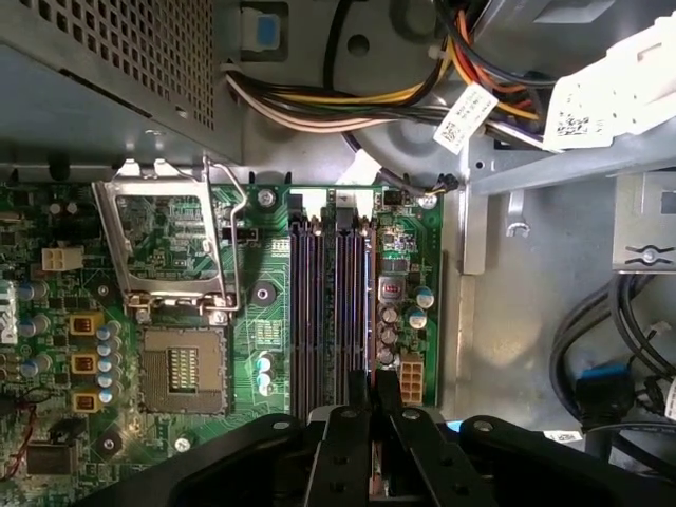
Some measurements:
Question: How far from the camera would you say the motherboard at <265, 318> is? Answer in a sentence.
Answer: I'd say 7.6 inches.

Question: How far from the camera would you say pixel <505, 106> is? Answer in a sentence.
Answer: I'd say 6.1 inches.

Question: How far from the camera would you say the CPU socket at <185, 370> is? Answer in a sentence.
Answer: I'd say 7.7 inches.

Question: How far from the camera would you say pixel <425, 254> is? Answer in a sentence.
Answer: I'd say 7.4 inches.

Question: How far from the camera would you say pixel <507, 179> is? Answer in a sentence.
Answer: I'd say 5.6 inches.

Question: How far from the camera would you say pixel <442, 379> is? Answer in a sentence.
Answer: I'd say 8.0 inches.

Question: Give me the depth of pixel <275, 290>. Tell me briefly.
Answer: About 7.5 inches.

